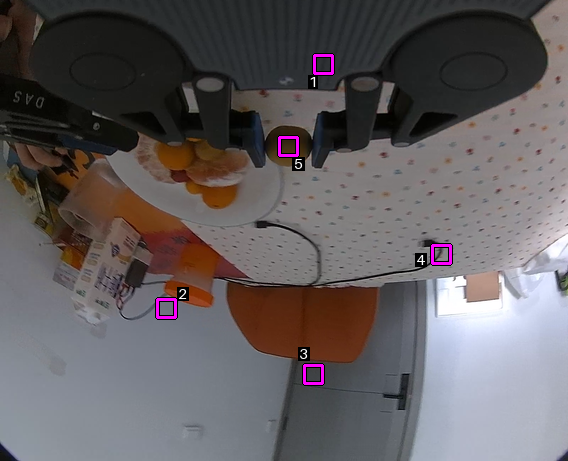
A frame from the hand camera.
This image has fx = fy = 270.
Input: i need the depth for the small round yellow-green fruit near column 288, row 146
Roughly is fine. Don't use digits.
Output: thirteen centimetres
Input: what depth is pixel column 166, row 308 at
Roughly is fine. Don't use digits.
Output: ninety-two centimetres
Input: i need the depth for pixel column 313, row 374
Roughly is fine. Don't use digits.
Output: one hundred fifty-six centimetres
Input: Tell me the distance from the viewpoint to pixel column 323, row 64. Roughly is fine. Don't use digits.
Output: five centimetres
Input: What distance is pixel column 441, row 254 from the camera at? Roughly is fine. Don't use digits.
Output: thirty-seven centimetres
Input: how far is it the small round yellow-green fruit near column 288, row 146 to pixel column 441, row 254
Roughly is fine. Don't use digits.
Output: thirty-five centimetres
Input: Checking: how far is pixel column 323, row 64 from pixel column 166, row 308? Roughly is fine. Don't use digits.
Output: one hundred six centimetres
